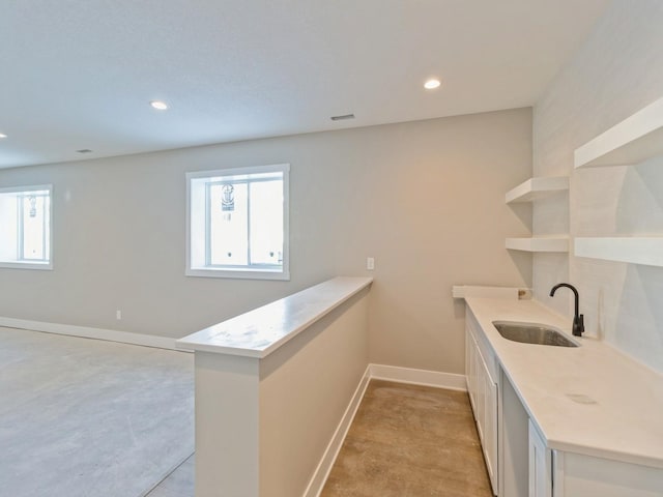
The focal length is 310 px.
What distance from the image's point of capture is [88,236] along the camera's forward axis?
4.54 meters

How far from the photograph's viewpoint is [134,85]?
2410mm

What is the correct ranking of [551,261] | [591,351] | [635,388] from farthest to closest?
[551,261] → [591,351] → [635,388]

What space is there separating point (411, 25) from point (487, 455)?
2.57 metres

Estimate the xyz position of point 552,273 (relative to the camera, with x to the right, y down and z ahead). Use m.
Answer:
(1.70, 0.19, 2.39)

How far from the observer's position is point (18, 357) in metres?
3.75

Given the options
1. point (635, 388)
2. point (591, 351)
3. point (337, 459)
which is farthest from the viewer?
point (337, 459)

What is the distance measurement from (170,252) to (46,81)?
218 centimetres

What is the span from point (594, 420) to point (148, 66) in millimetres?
2982

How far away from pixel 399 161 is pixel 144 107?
2.43 metres

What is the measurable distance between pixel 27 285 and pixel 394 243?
18.9ft

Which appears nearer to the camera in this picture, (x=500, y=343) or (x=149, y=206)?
(x=500, y=343)

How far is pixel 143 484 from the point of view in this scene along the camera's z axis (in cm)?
183

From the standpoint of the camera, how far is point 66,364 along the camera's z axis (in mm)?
3559

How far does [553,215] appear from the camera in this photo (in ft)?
7.84

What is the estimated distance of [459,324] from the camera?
305cm

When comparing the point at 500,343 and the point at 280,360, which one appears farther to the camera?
the point at 500,343

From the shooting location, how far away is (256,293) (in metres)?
3.74

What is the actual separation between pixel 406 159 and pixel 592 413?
101 inches

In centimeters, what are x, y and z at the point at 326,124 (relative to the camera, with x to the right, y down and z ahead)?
(-5, -128, 321)

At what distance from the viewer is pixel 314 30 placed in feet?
5.86

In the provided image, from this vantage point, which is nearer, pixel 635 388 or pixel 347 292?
pixel 635 388

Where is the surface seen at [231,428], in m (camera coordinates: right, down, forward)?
(-0.40, 0.71, 1.23)
